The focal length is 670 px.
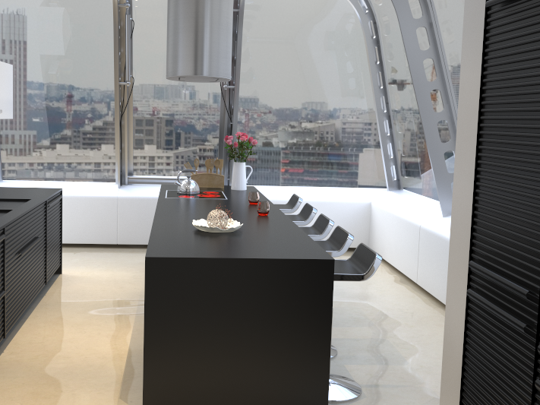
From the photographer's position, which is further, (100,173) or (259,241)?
(100,173)

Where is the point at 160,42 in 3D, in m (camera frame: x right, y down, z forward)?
(-1.27, -1.87, 7.74)

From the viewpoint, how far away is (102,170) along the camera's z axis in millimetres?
8280

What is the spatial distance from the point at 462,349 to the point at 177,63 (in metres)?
3.71

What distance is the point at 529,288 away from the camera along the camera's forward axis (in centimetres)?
247

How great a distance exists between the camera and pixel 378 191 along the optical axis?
28.1 feet

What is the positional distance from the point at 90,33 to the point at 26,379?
15.6ft

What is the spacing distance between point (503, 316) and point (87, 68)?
6.30 metres

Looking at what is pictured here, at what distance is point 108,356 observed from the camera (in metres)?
4.42

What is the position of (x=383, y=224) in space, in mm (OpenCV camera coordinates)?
(1287, 247, 7738)

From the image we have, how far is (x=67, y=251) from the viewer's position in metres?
7.70

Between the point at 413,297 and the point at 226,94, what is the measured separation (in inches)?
127

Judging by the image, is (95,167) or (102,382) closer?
(102,382)

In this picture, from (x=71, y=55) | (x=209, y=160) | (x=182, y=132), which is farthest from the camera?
(x=182, y=132)

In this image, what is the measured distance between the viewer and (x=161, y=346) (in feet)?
11.7

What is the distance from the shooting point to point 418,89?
6.36 meters

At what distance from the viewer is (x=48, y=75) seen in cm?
773

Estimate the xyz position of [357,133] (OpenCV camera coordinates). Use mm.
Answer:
(1089, -867, 8489)

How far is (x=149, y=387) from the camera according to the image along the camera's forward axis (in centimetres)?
358

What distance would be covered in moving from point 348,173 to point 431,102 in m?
2.43

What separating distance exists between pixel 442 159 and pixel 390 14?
1877 millimetres

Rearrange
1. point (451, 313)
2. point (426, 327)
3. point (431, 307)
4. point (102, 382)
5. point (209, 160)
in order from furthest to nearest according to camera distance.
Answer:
point (209, 160) → point (431, 307) → point (426, 327) → point (102, 382) → point (451, 313)

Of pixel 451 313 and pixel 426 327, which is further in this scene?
pixel 426 327
